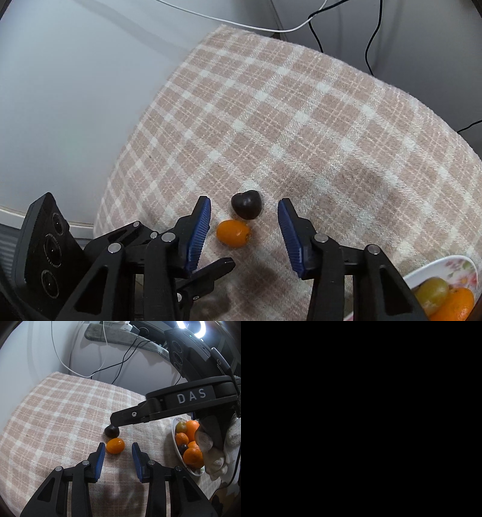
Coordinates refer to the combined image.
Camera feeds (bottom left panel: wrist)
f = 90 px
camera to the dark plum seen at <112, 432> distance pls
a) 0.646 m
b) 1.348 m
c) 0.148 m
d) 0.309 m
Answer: c
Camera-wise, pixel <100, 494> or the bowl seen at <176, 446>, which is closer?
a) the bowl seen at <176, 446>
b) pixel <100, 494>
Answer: b
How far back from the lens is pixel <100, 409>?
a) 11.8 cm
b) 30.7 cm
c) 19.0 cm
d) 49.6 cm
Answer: c
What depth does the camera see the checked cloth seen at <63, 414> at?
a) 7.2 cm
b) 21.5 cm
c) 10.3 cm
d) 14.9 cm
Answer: d
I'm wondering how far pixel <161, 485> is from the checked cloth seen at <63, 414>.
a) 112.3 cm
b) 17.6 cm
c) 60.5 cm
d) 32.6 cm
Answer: b
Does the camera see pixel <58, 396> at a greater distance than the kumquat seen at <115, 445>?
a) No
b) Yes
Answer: b
